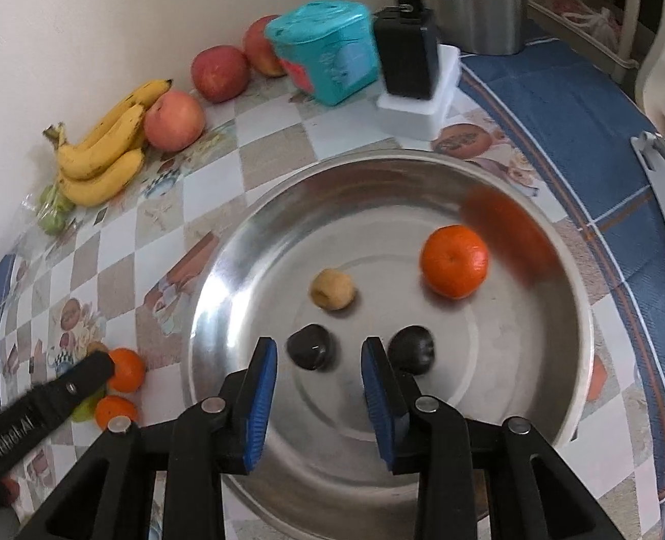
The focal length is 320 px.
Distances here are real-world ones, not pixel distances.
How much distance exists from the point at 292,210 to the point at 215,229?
0.266 ft

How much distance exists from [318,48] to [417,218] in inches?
6.33

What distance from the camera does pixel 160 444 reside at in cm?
6.1

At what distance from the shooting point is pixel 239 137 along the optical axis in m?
0.285

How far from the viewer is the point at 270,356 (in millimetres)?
111

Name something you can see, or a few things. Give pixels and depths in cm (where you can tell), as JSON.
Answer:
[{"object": "small tan fruit", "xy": [332, 290], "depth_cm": 17.5}, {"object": "round steel tray", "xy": [266, 231], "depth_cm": 20.5}, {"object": "stand", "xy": [663, 192]}, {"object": "white block", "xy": [417, 116], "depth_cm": 20.9}]

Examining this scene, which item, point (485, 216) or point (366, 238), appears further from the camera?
point (366, 238)

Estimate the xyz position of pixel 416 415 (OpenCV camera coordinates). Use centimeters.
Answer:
(2.2, 3.7, 7.3)

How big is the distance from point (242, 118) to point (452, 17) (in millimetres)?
262

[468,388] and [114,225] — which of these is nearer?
[468,388]

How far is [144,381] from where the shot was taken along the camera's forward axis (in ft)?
0.694

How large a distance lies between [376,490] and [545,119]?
0.307 meters

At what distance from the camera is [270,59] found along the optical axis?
0.288 metres

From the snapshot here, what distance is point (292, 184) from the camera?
0.199 m

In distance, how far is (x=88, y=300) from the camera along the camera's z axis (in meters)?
0.267

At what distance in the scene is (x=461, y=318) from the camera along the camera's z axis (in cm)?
17.2

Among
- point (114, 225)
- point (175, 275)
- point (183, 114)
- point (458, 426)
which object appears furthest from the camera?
point (114, 225)

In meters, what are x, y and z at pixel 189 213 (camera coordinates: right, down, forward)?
(-0.130, -0.052, 0.262)
